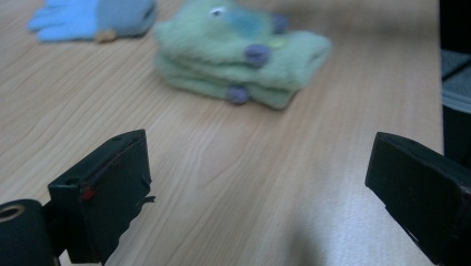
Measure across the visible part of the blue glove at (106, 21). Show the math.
Actual size ≈ 12.8 cm
Edge pixels: (30, 21), (154, 21)
Size in pixels = 154 - 30 = 124 px
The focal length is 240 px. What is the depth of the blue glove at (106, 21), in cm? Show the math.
Depth = focal length * actual size / size in pixels = 240 * 12.8 / 124 = 24.8 cm
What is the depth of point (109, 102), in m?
0.181
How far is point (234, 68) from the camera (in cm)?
16.5
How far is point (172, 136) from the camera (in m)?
0.161
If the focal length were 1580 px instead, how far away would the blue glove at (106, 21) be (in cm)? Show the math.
Depth = focal length * actual size / size in pixels = 1580 * 12.8 / 124 = 163.1 cm
